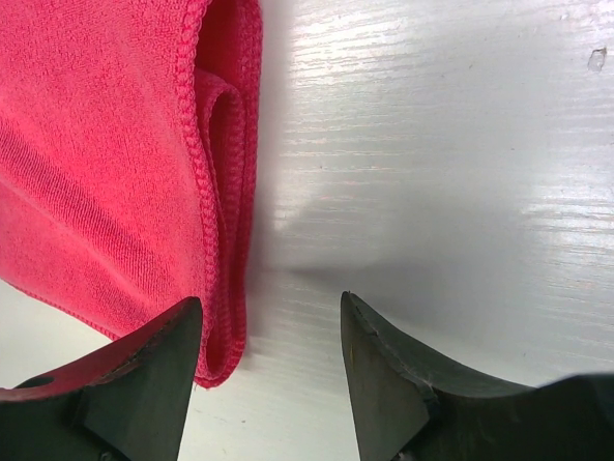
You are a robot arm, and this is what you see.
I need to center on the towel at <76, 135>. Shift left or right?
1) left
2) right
1) left

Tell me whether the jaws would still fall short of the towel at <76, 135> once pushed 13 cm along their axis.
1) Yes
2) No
2) No

